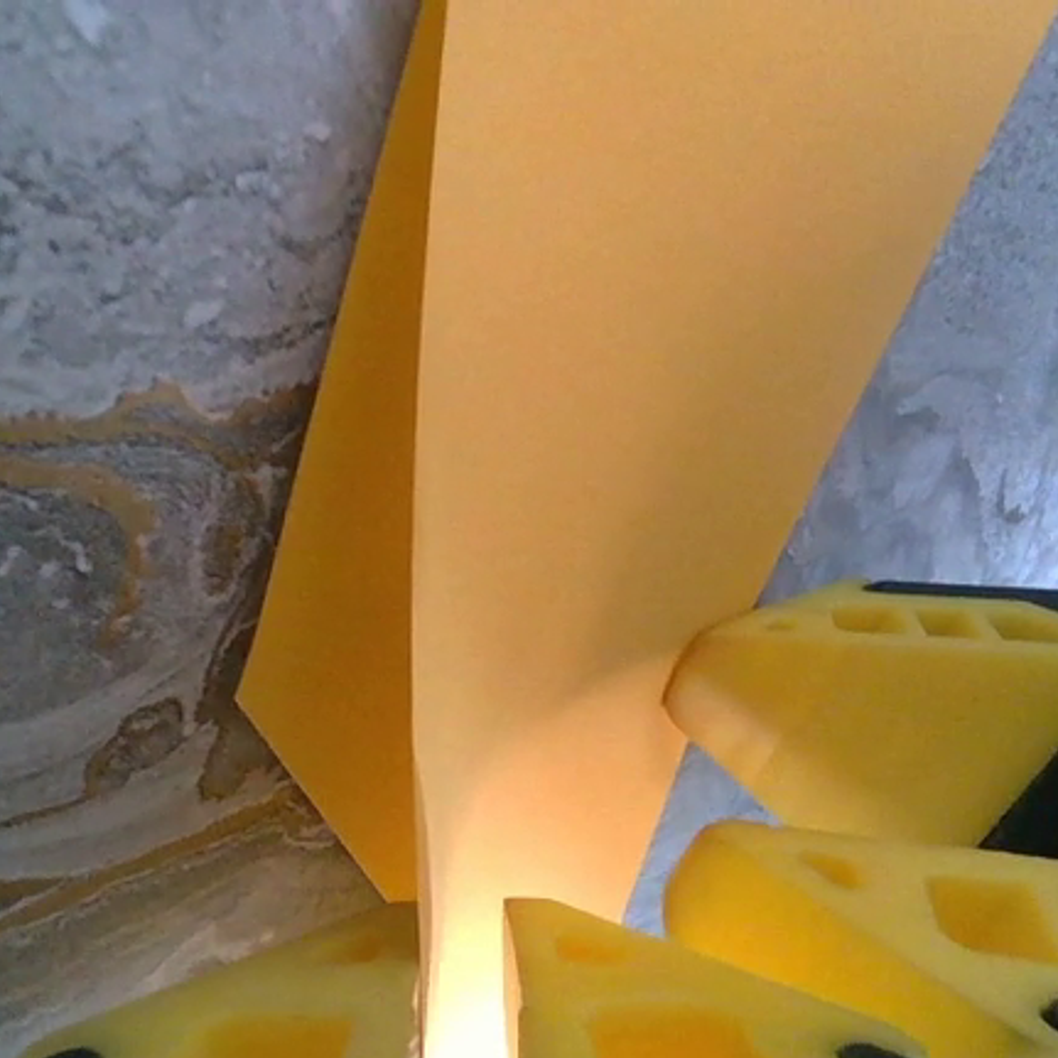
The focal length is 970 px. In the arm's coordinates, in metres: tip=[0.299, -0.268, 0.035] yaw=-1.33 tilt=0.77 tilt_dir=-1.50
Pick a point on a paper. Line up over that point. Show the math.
Paper: pixel (590, 391)
Spot straight below the gripper: (342, 843)
Offset right in the picture ≈ 0.035 m
Offset up in the picture ≈ 0.042 m
Picture right, in the arm's axes = (cos(yaw), sin(yaw)) = (cos(-1.33), sin(-1.33)) = (0.238, -0.971)
Picture up, in the arm's axes = (-sin(yaw), cos(yaw)) = (0.971, 0.238)
Move = offset right · picture right + offset up · picture up = 0.035 · (0.238, -0.971) + 0.042 · (0.971, 0.238) = (0.049, -0.024) m
Goal = tip + move = (0.299, -0.268) + (0.049, -0.024) = (0.348, -0.292) m
Distance to move = √(0.049² + (-0.024)²) = 0.055 m
Lined up before moving (within 0.02 m)? 0.055 ≥ 0.02, so no
